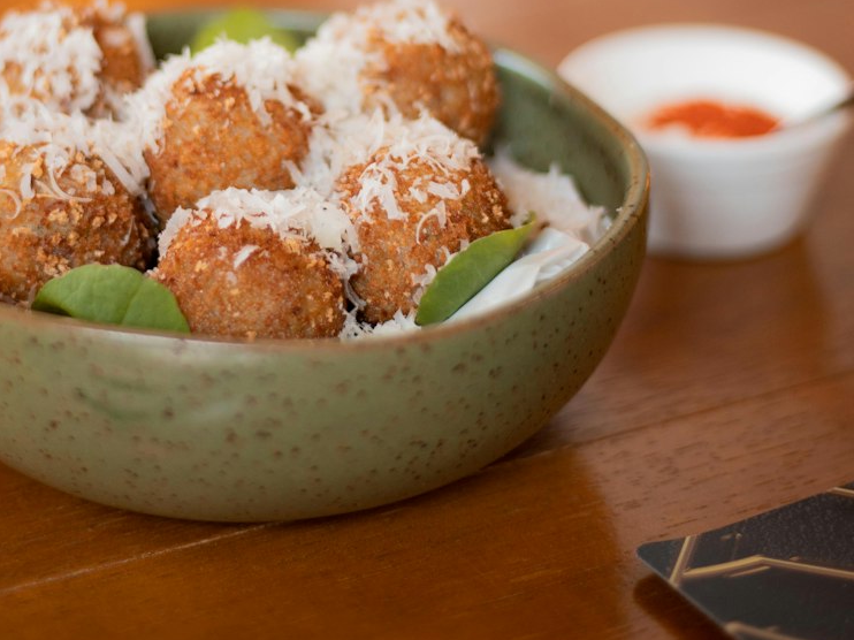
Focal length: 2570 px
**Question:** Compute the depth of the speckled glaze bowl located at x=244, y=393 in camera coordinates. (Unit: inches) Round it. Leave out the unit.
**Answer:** 19

